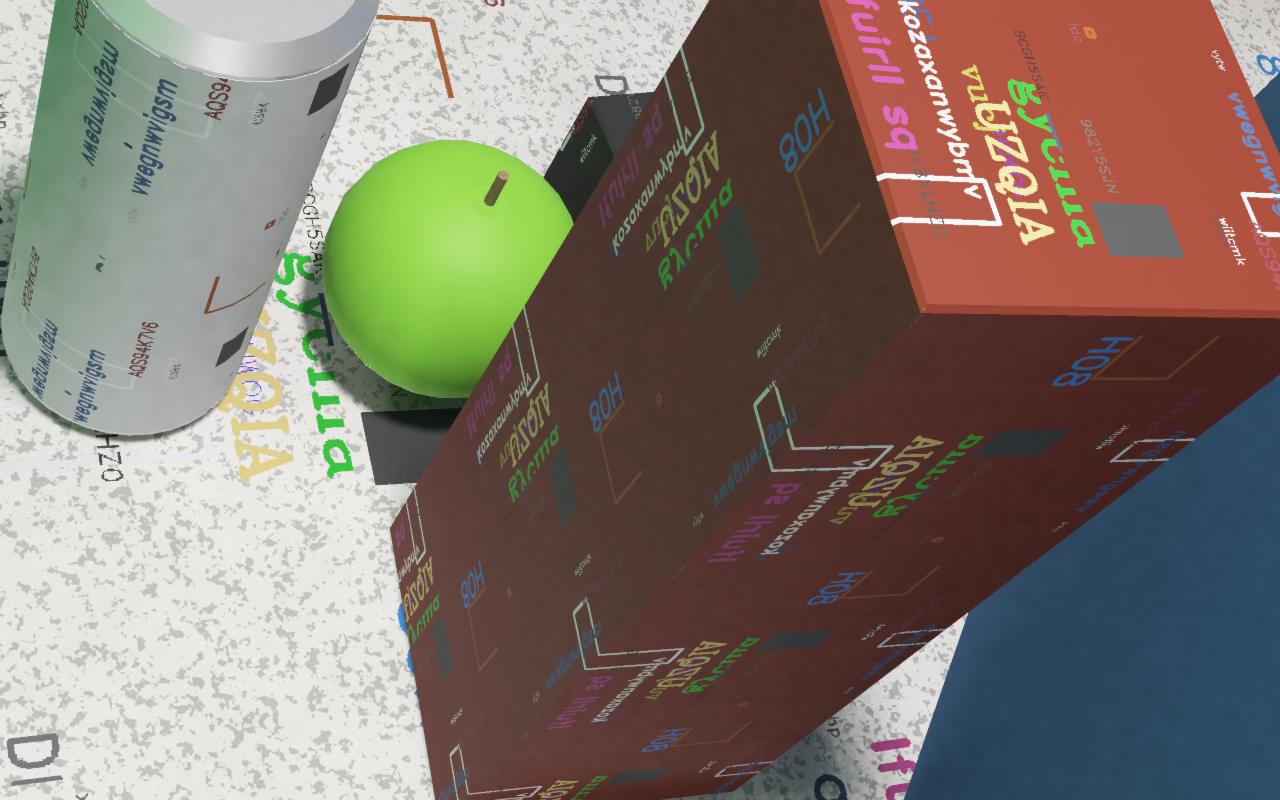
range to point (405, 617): 41 centimetres.
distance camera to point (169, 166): 32 centimetres.
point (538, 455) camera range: 33 centimetres.
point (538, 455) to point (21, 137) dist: 18 centimetres.
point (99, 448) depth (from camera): 40 centimetres.
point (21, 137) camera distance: 43 centimetres.
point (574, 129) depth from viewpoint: 45 centimetres.
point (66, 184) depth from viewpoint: 33 centimetres.
